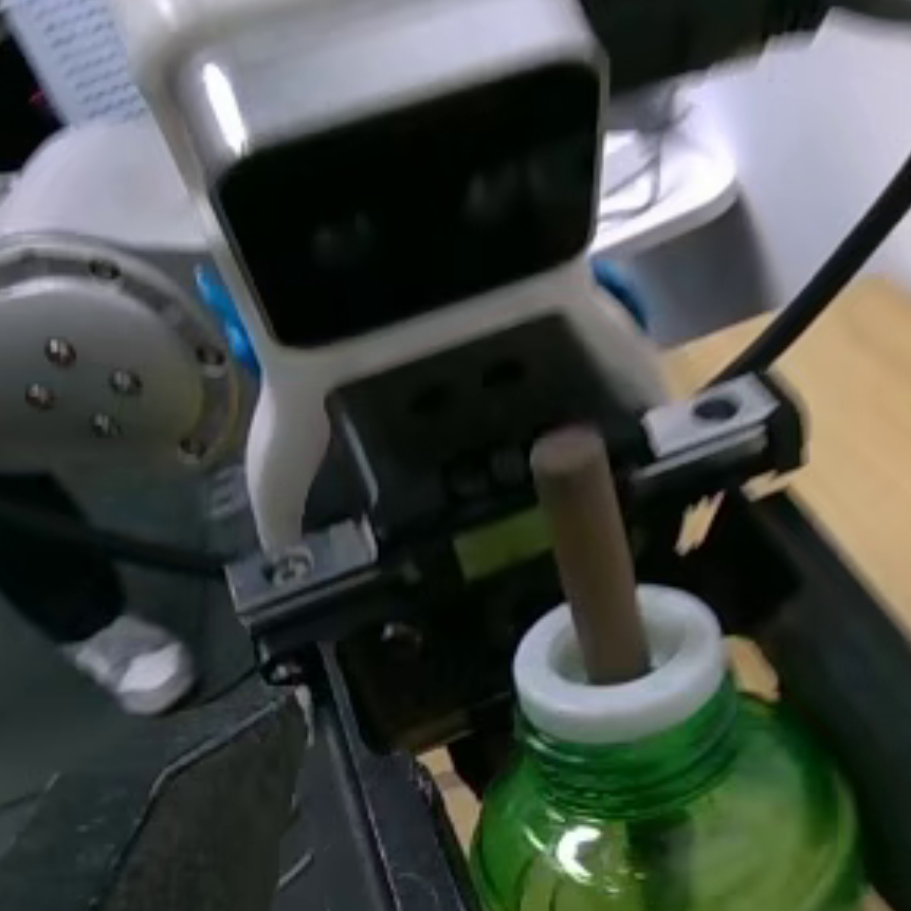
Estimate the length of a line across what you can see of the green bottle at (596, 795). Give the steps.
Physical span ~ 3.6 cm
Edge pixels: (471, 850), (783, 715)
Span in the image = sqrt((783 - 471)**2 + (850 - 715)**2) = 340 px
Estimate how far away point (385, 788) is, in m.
0.143
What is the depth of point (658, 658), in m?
0.119
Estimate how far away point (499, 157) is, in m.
0.118
